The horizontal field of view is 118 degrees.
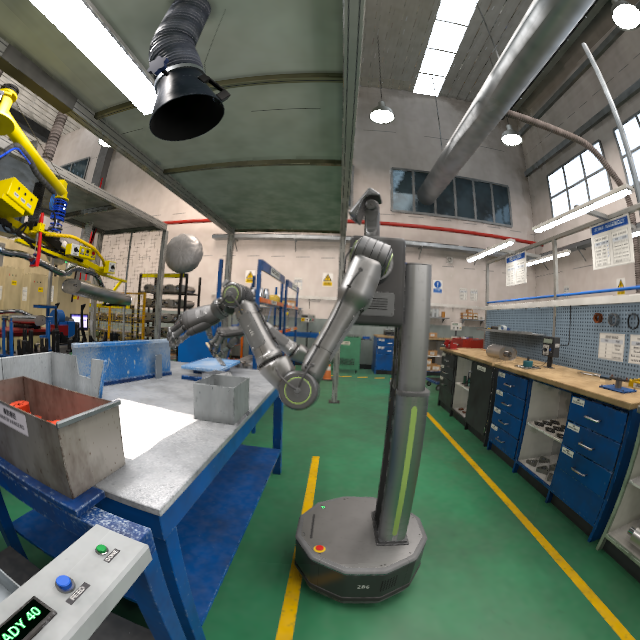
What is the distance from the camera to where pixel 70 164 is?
7.821 meters

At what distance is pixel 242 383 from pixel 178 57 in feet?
3.898

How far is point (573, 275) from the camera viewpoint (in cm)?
541.8

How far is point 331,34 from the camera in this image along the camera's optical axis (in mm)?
946

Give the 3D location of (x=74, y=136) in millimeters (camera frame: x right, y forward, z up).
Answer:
(-9475, 7860, 7082)

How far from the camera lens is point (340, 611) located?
0.867m

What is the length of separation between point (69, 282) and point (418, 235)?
7143mm

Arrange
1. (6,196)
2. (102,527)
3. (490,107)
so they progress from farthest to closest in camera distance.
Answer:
(490,107) → (6,196) → (102,527)

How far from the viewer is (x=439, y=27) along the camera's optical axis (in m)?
4.473

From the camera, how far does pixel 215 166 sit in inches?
88.54

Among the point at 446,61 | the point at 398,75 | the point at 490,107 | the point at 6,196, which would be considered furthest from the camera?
the point at 398,75

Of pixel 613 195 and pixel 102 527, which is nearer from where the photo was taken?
pixel 102 527

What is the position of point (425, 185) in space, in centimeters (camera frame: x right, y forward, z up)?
(241.3, 639.1, 307.6)

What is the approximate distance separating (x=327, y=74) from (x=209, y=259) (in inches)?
272.98

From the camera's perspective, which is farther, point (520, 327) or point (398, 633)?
point (520, 327)

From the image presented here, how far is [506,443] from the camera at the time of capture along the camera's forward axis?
85.21 inches

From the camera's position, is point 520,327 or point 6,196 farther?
point 520,327

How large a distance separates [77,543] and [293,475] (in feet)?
6.523

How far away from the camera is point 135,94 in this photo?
3.872 ft

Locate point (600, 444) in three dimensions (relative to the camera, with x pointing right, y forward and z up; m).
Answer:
(1.539, 1.116, -0.683)

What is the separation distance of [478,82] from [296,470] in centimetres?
982.0

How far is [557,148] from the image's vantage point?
527.1 cm

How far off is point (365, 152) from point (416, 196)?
177.6 centimetres
